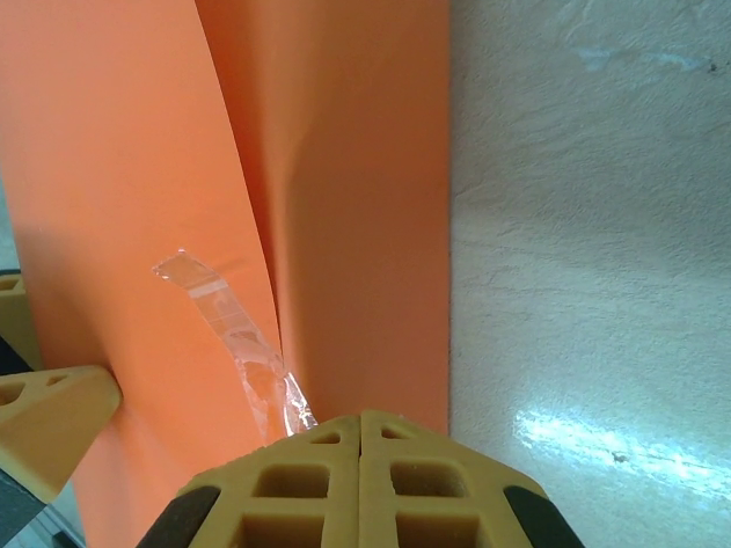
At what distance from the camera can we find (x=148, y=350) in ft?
0.45

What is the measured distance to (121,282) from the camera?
5.30 inches

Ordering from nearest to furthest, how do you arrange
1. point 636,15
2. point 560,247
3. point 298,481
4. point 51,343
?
point 298,481, point 636,15, point 560,247, point 51,343

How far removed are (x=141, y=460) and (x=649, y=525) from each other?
15.8cm

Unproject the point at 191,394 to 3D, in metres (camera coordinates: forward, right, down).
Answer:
(0.129, -0.049, 0.034)

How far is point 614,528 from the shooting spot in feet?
0.43

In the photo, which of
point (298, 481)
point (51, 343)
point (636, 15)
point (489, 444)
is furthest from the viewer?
point (51, 343)

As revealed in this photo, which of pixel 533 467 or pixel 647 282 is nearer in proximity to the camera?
pixel 647 282

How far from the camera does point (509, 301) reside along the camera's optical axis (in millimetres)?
135

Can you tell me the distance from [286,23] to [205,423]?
104 mm

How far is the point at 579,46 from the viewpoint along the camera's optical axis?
0.358 feet

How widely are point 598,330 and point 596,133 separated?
51mm

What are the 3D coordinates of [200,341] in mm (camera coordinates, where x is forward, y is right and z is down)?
(119, -43, 18)

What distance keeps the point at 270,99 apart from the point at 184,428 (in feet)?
0.33

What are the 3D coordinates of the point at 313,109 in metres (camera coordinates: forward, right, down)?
(0.085, -0.010, -0.031)

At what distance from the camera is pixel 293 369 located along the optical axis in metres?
0.10

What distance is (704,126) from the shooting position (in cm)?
9.9

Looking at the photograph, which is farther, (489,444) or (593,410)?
(489,444)

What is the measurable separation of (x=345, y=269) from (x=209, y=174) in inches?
1.40

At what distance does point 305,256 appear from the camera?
0.296ft

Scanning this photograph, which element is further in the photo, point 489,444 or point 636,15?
point 489,444

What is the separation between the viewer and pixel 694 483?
11.7 centimetres

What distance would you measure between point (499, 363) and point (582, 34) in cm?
9.2
